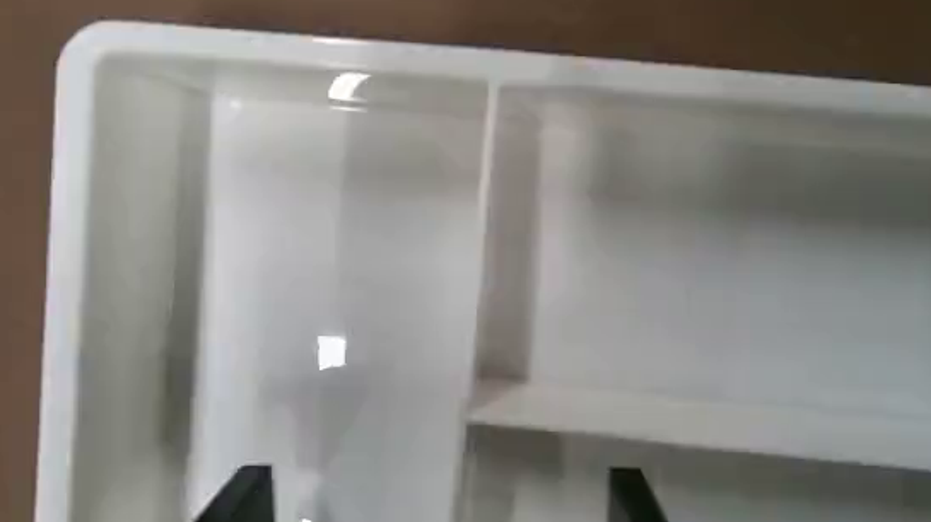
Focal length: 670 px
end effector to the white plastic partition tray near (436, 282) axial: 1.4 cm
gripper-frame in-plane fingertip move to the white plastic partition tray: left 0.3 cm / up 4.6 cm
